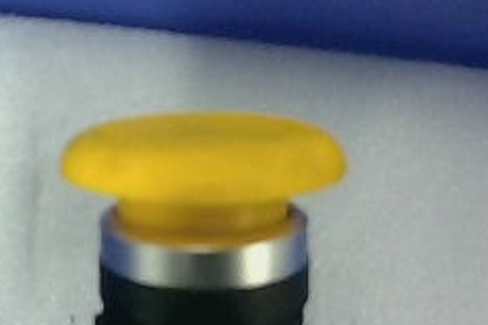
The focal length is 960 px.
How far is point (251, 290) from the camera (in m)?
0.124
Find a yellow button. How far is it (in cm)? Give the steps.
Location: (193, 176)
Edge pixels: (67, 176), (340, 176)
Span in pixels = 340 - 67 = 273 px
True span: about 3.7 cm
Depth = focal length * true span / span in pixels = 960 * 3.7 / 273 = 13.0 cm
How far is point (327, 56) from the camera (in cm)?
22.1
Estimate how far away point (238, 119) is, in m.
0.139
